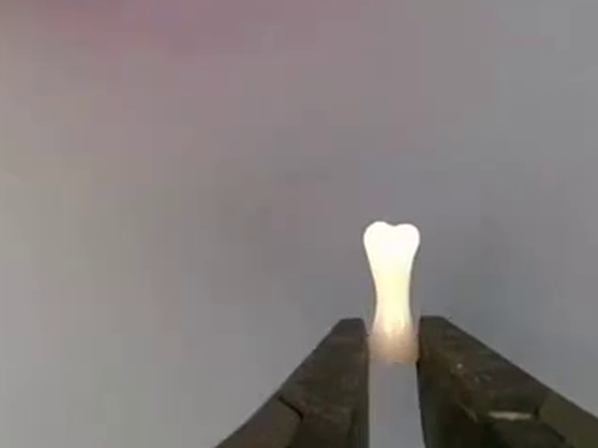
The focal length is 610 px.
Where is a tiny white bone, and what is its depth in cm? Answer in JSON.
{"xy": [391, 271], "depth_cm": 11.1}
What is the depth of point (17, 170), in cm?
13.3
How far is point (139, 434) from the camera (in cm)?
13.2
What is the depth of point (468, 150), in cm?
12.0
